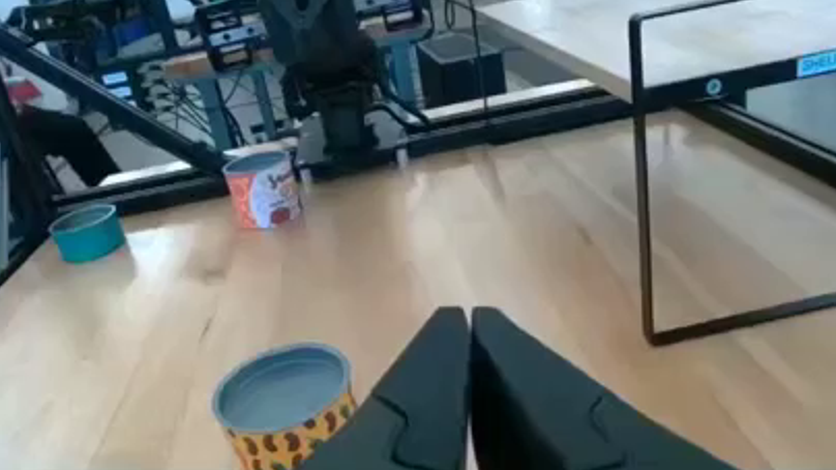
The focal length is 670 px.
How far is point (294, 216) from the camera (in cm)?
65.1
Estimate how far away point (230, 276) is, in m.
0.561
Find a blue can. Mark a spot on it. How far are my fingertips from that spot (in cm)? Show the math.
Where the fingertips would meet: pixel (470, 344), depth ≈ 10.9 cm
Blue can: pixel (85, 228), depth ≈ 63.8 cm
Forward = object depth - fingertip depth = 63.8 - 10.9 = 52.9 cm
Right of the fingertips ≈ -31.9 cm
Down from the fingertips ≈ -2.1 cm
Distance = √(forward² + right² + down²) = √(52.9² + (-31.9)² + (-2.1)²) = 61.8 cm
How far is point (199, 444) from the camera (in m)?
0.368
